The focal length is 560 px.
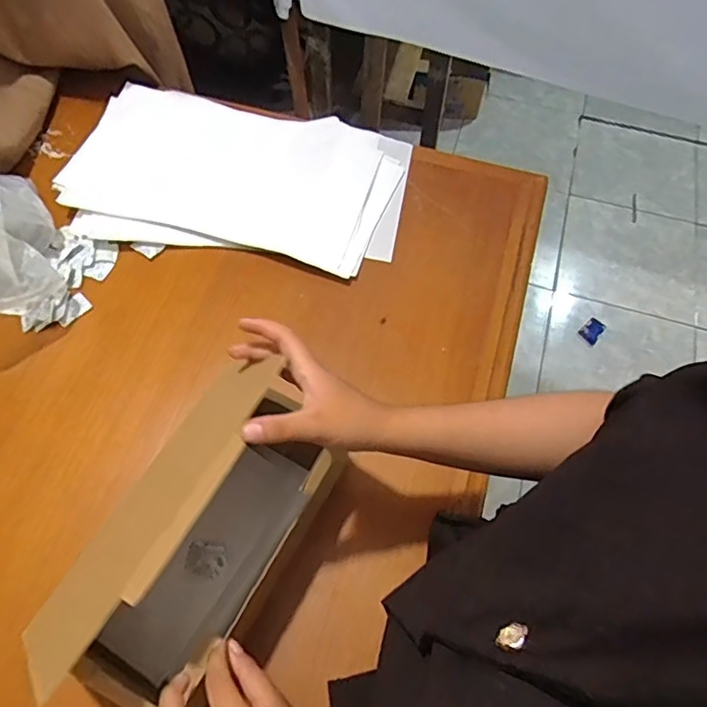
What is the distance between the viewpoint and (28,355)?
652 millimetres

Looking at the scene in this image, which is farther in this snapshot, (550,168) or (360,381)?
(550,168)

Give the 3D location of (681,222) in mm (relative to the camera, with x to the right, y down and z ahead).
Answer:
(963, -386, 1650)

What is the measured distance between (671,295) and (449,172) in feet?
3.542

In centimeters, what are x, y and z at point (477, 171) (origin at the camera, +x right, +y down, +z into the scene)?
(17.4, -25.5, 78.6)

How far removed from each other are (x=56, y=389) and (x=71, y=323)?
87 millimetres

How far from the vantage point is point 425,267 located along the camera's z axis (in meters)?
0.720

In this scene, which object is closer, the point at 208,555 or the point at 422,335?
the point at 208,555

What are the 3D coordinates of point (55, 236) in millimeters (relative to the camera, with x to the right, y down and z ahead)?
(-383, -151, 721)

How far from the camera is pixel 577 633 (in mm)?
234

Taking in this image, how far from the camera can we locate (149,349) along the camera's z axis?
2.137ft

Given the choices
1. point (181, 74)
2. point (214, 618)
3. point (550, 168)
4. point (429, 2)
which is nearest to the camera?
point (214, 618)

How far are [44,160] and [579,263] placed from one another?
4.475 ft

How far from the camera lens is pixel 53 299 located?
675mm

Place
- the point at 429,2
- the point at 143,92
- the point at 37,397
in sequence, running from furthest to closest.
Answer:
the point at 429,2
the point at 143,92
the point at 37,397

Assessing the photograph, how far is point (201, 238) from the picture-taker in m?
0.729

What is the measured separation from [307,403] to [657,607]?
257 mm

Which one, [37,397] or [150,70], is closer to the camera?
[37,397]

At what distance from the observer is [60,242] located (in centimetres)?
72.7

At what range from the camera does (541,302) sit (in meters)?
1.561

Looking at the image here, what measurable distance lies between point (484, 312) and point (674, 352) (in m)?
1.060

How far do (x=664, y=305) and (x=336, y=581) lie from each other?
1375mm

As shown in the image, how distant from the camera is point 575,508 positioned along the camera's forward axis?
0.275 m
